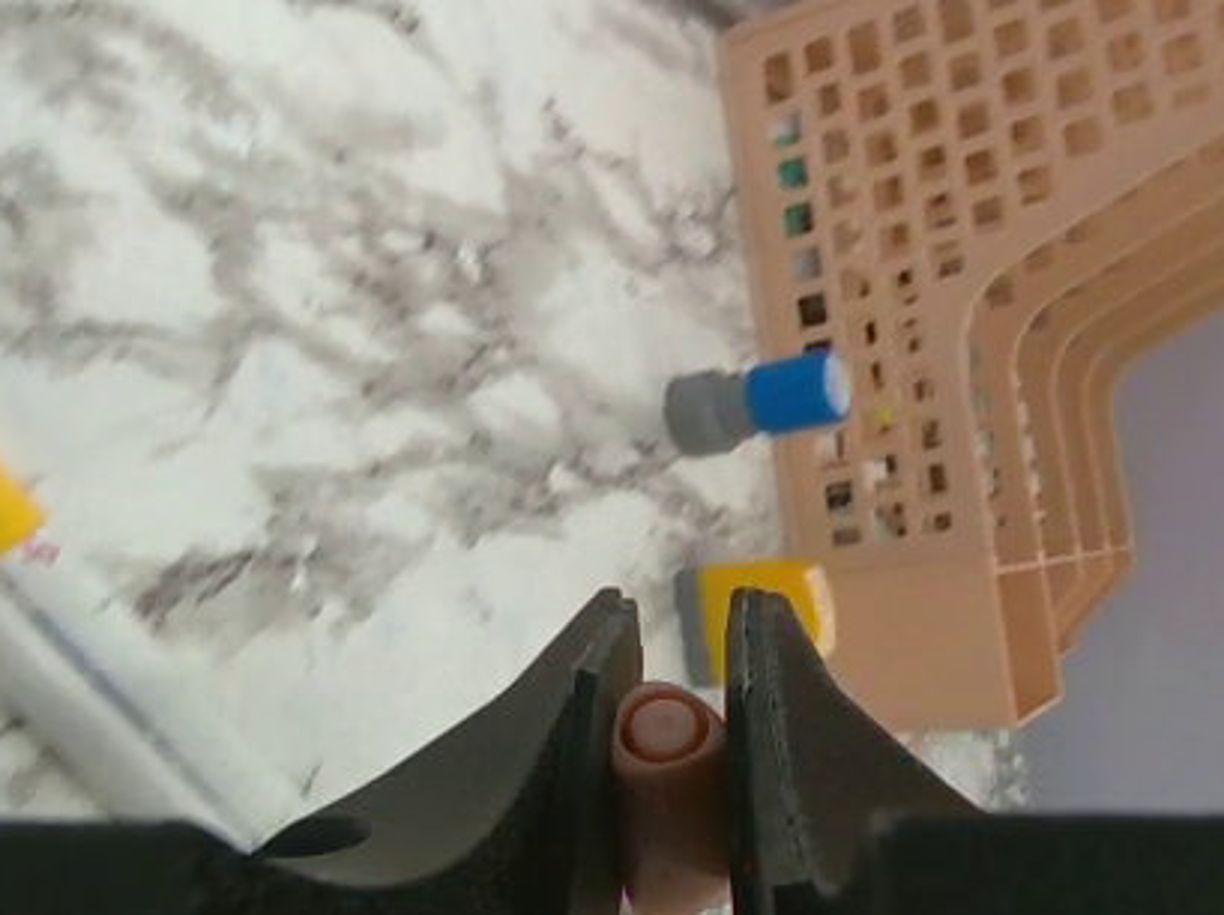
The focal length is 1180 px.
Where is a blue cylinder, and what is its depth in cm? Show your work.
Location: (800, 393)
Endpoints: (746, 405), (849, 383)
Size in the image = sqrt((849 - 746)^2 + (405 - 383)^2) = 105 px
Actual size: about 3.8 cm
Distance from the camera = focal length * actual size / size in the image = 1180 * 3.8 / 105 = 42.7 cm
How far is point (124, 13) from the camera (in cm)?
25.8
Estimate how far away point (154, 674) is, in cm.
22.7
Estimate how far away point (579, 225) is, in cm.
40.7
